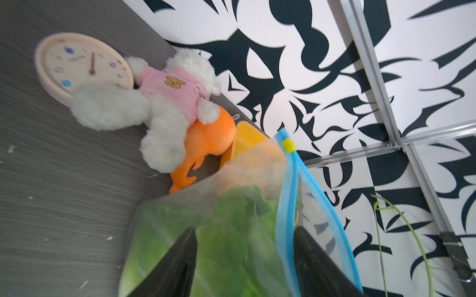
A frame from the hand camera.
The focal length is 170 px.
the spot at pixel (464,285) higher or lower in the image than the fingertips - lower
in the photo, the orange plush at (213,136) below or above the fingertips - above
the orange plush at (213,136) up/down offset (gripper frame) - down: 76 mm
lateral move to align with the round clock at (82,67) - left: 272 mm
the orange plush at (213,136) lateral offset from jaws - left: 67 mm
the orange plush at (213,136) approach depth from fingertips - 291 mm
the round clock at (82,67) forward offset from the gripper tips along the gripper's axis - 243 mm
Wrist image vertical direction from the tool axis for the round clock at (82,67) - up
